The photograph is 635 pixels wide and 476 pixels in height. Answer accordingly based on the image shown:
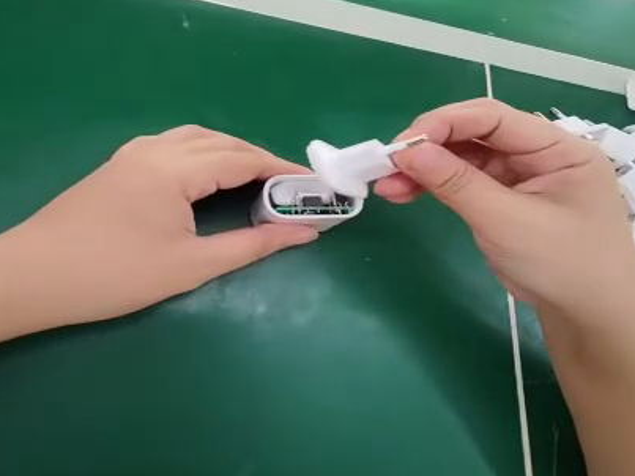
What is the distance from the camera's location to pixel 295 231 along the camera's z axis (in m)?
0.247

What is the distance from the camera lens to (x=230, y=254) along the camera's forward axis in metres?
0.226

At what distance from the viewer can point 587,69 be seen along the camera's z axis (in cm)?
38.6

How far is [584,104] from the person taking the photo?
390 millimetres
